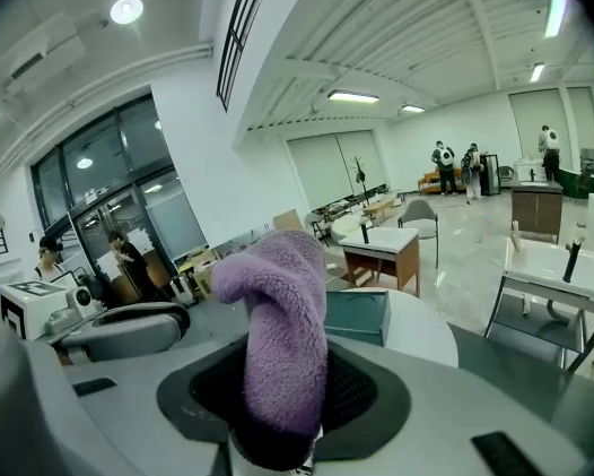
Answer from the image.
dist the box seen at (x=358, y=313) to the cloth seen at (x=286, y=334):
0.4 metres
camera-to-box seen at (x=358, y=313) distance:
0.4 metres
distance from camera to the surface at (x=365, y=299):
0.4 metres
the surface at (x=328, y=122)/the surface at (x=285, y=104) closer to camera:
The surface at (x=285, y=104)
